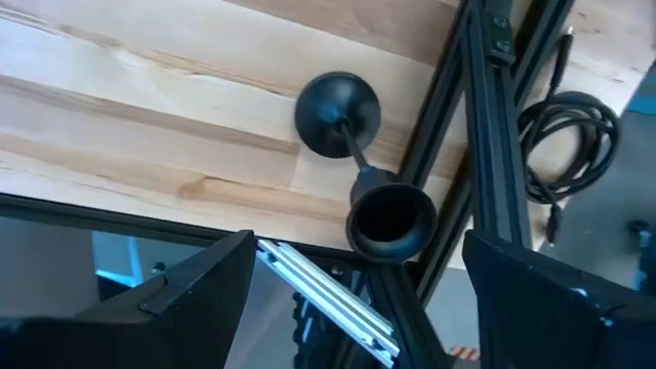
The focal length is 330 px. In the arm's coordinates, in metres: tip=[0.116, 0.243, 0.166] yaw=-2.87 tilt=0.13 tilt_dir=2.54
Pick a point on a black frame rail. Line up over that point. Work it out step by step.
Black frame rail: pixel (477, 113)
Where the gripper would land: (360, 218)
Offset right in the image ~ 0.088 m
Offset up in the image ~ 0.013 m
Image right, in the arm's axes = (cos(yaw), sin(yaw)) = (cos(-2.87), sin(-2.87)) = (-0.963, -0.268)
Image up, in the arm's axes = (-sin(yaw), cos(yaw)) = (0.268, -0.963)
Move = offset right * image right + offset up * image up = 0.088 * (-0.963, -0.268) + 0.013 * (0.268, -0.963) = (-0.081, -0.036) m
New position = tip + move = (0.116, 0.243) + (-0.081, -0.036) = (0.035, 0.207) m
Distance to move = sqrt((-0.081)**2 + (-0.036)**2) = 0.089 m
Lined up before moving (within 0.02 m)? 0.089 >= 0.02, so no
